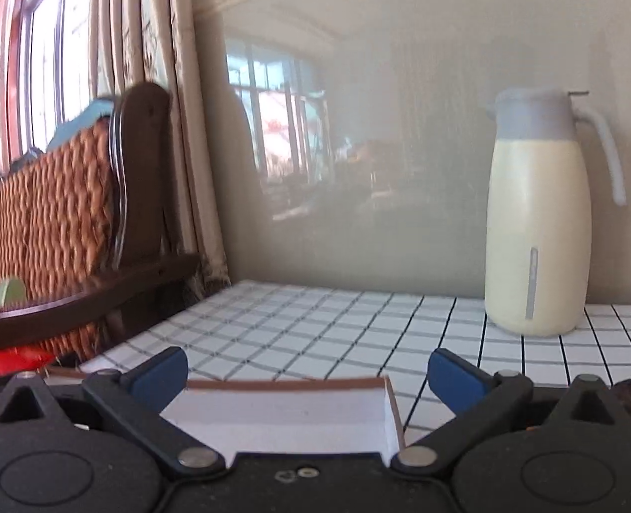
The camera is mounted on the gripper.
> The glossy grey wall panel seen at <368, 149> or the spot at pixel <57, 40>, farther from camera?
spot at pixel <57, 40>
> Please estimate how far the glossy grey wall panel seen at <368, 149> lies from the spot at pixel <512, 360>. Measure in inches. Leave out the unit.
14.6
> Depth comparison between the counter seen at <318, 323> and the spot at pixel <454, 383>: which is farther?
counter seen at <318, 323>
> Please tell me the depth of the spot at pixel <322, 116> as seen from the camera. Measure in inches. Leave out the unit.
22.9
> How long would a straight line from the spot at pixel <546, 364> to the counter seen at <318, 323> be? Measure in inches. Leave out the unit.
11.2
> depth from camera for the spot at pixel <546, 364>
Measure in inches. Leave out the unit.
12.3
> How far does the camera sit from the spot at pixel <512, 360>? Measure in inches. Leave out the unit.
13.3
